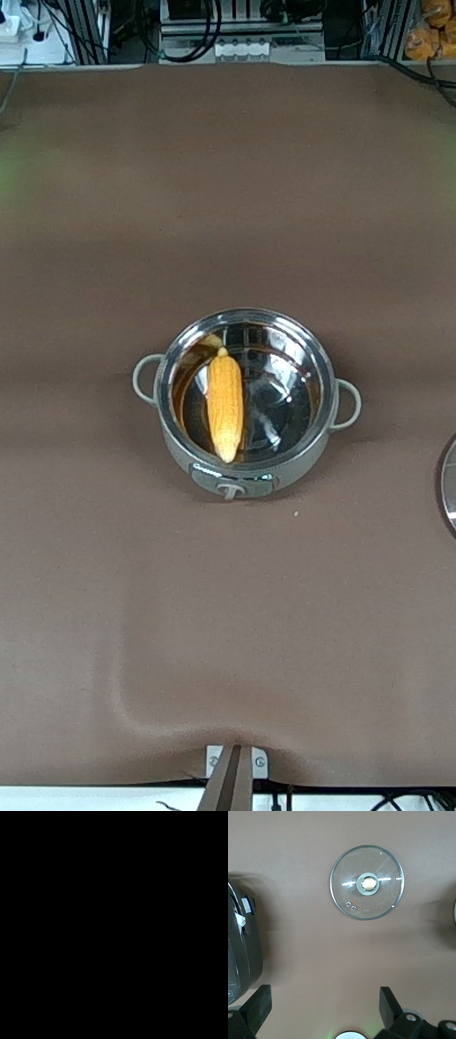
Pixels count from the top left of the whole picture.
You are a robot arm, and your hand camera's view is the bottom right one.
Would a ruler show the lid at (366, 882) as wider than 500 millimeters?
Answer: No
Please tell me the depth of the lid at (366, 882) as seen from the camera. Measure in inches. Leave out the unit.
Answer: 22.5
